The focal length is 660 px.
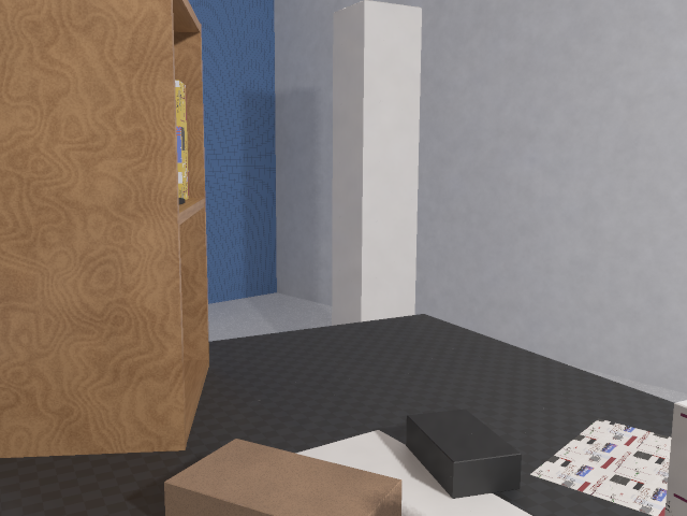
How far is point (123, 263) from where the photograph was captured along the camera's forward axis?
740 millimetres

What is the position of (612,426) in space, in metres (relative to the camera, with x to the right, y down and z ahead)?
(0.351, 0.219, 0.858)

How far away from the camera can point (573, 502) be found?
2.188 feet

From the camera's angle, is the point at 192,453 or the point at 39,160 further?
the point at 192,453

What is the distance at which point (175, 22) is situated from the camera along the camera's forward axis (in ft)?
3.054

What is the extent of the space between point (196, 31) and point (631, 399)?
847 mm

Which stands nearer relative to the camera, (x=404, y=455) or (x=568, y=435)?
(x=404, y=455)

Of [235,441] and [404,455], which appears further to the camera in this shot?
[404,455]

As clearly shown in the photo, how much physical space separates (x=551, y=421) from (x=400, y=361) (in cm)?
31.3

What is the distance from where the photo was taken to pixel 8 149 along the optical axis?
0.708m

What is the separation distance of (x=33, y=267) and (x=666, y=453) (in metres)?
0.761

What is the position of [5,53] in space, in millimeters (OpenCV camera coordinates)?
(-356, -216, 694)

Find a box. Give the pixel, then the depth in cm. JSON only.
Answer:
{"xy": [463, 453], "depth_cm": 68.5}

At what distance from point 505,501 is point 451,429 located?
0.338 ft

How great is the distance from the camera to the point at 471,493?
0.675 m

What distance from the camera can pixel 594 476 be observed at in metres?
0.721

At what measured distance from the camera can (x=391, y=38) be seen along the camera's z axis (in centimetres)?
241.9

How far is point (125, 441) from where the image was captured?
77.0cm
